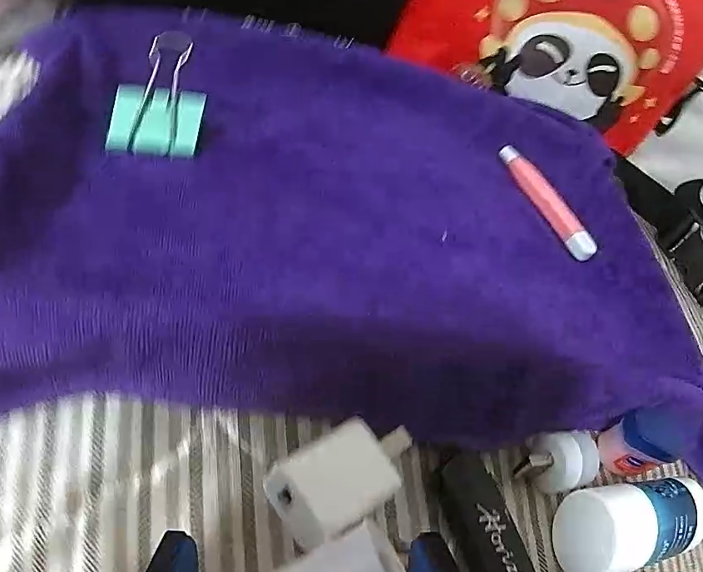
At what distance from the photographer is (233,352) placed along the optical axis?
0.14 metres

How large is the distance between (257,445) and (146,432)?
0.04 meters

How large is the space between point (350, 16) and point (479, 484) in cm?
28.8

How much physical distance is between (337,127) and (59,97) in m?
0.14

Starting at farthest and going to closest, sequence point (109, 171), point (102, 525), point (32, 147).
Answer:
point (109, 171)
point (32, 147)
point (102, 525)

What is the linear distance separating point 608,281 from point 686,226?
0.14m

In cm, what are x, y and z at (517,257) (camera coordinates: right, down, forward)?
(8.7, -1.8, 26.0)

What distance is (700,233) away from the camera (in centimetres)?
34.4

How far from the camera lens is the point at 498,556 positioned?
14.8 cm

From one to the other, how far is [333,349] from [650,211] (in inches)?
14.56

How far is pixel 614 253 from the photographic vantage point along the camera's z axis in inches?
11.38

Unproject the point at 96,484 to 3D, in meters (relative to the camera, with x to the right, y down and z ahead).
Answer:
(-0.075, 0.056, 0.128)

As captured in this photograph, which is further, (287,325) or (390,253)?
(390,253)

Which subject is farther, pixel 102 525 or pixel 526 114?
pixel 526 114

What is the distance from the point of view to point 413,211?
249 millimetres

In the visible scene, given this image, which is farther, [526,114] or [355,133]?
[526,114]

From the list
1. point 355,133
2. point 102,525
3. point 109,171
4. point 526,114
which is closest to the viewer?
point 102,525

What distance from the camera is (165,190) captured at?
0.20m

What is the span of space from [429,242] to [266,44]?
14.5cm

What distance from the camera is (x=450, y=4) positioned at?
0.956 feet

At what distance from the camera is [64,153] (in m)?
0.19

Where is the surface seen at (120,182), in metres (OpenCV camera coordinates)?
(-0.094, -0.048, 0.197)

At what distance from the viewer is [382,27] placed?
314 mm
